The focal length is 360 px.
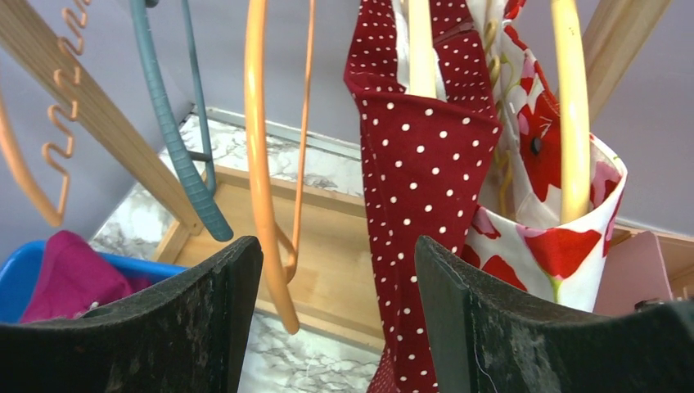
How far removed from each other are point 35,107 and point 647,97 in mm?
935

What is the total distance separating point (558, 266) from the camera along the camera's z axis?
0.145 metres

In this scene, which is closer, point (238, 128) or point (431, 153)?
point (431, 153)

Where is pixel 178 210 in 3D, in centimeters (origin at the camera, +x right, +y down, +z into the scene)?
(-30.5, 2.0, 63.2)

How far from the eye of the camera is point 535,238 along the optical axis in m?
0.149

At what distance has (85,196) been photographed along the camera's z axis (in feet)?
2.425

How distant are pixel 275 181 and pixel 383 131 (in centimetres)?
54.5

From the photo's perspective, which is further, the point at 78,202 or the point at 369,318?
the point at 78,202

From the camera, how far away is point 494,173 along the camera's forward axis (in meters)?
0.238

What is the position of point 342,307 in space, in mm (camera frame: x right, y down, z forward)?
(-11, 183, 598)

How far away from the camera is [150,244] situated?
0.711m

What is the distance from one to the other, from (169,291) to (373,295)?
1.775ft

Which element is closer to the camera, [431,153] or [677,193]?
[431,153]

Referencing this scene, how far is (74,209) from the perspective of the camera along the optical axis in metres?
0.725

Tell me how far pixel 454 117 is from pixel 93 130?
19.05 inches

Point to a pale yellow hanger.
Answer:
[421, 49]

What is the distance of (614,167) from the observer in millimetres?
155

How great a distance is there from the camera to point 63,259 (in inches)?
20.08
